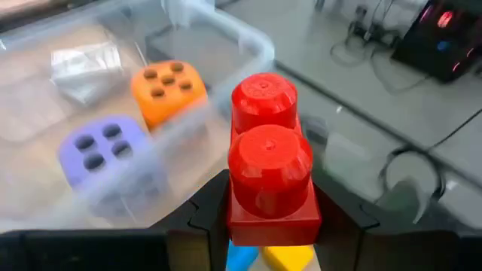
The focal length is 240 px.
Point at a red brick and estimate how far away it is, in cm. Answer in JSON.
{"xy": [269, 162], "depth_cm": 7.3}
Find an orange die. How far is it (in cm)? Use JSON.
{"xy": [167, 86], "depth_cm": 28.9}
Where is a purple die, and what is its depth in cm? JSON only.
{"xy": [102, 147], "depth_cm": 23.5}
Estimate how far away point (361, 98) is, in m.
1.670
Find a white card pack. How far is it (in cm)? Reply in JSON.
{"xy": [86, 64], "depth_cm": 36.1}
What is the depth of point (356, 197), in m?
0.074
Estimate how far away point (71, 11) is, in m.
0.493
